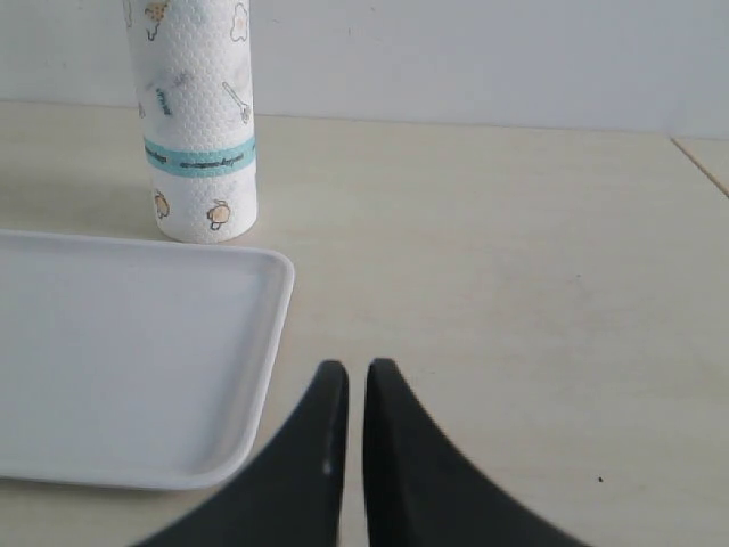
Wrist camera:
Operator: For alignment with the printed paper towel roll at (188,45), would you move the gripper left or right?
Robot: left
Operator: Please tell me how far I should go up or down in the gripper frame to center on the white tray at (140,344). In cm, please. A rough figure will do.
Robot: 11 centimetres down
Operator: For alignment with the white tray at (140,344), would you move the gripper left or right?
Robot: left
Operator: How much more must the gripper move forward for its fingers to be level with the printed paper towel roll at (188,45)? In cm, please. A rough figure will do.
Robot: about 29 centimetres
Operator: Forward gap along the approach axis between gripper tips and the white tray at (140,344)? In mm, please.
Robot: about 212 millimetres
